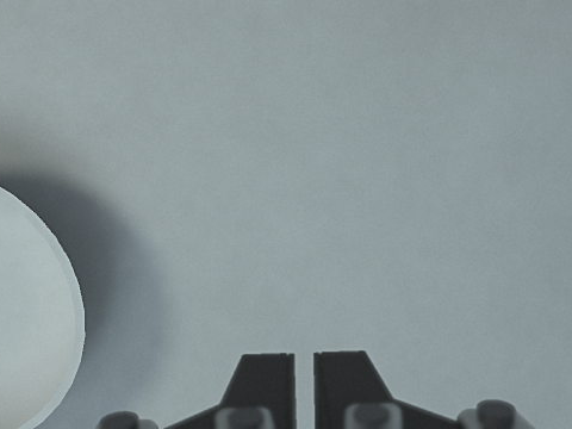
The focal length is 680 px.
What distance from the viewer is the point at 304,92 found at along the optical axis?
21.5cm

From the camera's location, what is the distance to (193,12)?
0.692 feet

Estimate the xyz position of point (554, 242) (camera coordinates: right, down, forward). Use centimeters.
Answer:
(8.8, 0.9, 22.2)

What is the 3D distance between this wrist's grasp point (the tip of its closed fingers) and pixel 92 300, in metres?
0.140

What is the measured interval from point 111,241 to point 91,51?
0.201ft

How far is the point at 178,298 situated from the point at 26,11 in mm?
103

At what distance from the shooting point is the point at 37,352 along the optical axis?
0.762ft

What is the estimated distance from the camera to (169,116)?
21.8cm

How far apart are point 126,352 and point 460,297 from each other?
0.115 metres

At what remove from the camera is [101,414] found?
243 mm

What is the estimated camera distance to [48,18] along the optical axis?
21.4cm

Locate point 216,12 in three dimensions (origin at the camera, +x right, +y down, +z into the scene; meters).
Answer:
(-0.021, -0.062, 0.211)

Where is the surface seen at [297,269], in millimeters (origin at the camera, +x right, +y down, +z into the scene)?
(4, 18, 228)

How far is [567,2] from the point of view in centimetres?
20.5

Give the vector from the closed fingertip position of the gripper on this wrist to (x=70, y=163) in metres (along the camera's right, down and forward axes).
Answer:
(-0.073, -0.046, 0.112)

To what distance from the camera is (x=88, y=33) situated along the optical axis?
8.43 inches

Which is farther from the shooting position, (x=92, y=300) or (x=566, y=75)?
(x=92, y=300)

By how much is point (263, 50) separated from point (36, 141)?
0.079 meters

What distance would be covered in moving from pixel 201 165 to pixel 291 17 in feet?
0.178

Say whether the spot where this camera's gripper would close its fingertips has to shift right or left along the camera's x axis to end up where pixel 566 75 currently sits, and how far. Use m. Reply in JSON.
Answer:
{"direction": "right", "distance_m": 0.084}

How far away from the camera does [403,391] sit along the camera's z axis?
0.774ft

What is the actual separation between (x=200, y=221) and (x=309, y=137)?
0.147ft
